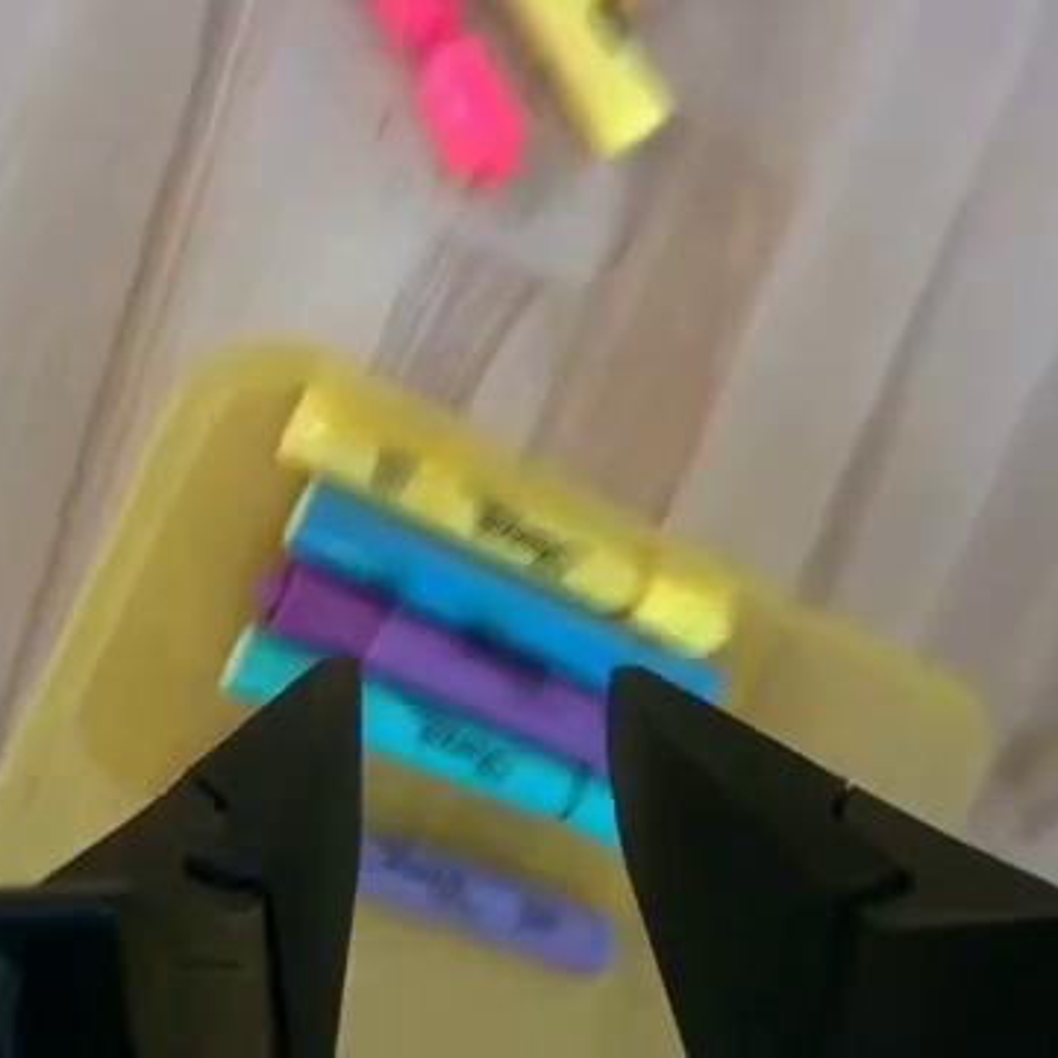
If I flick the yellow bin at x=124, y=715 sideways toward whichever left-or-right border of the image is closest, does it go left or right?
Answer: Left
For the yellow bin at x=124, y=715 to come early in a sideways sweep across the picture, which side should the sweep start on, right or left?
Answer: Left
